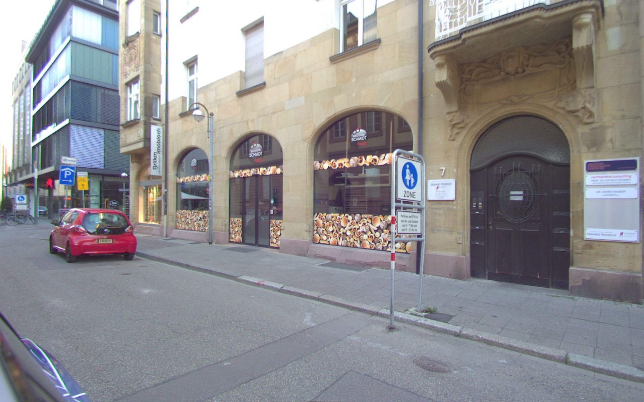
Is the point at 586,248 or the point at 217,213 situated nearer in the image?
the point at 586,248

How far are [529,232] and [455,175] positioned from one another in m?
1.60

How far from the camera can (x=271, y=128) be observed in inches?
399

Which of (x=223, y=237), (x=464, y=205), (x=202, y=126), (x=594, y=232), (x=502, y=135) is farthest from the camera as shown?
(x=202, y=126)

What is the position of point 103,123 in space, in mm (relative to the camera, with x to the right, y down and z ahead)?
(-20556, -7130, 32222)

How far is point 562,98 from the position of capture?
5330mm

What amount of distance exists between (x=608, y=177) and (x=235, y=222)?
390 inches

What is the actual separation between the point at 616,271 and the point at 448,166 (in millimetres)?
2967

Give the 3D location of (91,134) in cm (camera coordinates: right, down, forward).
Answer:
(-1789, -503, 2649)

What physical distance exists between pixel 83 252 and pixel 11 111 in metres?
60.3

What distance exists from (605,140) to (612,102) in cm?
55

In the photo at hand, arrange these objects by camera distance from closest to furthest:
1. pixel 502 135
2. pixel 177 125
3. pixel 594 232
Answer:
1. pixel 594 232
2. pixel 502 135
3. pixel 177 125

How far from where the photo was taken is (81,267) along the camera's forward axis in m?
8.26

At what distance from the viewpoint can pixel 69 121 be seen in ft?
83.3

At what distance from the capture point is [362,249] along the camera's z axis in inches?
319

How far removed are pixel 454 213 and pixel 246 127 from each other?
7178mm

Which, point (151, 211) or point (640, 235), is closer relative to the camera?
point (640, 235)

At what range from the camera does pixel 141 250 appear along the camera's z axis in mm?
10894

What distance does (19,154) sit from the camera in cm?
4487

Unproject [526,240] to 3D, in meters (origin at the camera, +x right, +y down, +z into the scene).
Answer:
(3.73, 0.70, 5.96)

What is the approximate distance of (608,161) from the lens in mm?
4960

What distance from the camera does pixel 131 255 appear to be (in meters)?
9.71
